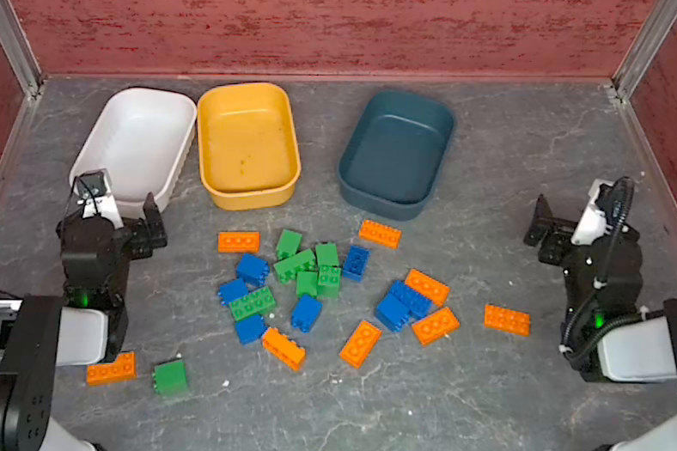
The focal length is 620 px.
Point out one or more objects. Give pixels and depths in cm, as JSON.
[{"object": "blue lego", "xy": [251, 268], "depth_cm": 95.9}, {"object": "yellow rectangular container", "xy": [247, 159], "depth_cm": 110.6}, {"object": "blue lego pair", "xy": [400, 305], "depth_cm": 91.3}, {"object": "blue lego", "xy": [247, 332], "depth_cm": 90.9}, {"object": "teal rectangular container", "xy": [390, 159], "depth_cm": 113.5}, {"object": "orange lego", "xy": [281, 346], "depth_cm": 87.2}]
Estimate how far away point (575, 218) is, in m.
0.826
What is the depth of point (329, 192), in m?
1.071
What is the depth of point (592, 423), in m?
0.840
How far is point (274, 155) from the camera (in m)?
1.113
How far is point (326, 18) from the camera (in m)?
1.158
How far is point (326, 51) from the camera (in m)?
1.225
